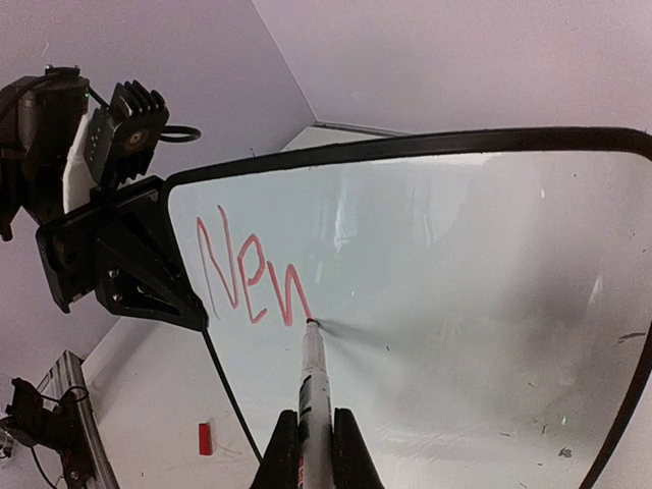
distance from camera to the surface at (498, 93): 41.9 centimetres.
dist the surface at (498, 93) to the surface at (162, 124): 44.9 centimetres.
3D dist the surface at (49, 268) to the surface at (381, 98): 59.0 centimetres.
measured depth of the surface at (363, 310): 12.9 centimetres.
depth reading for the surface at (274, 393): 18.3 centimetres.
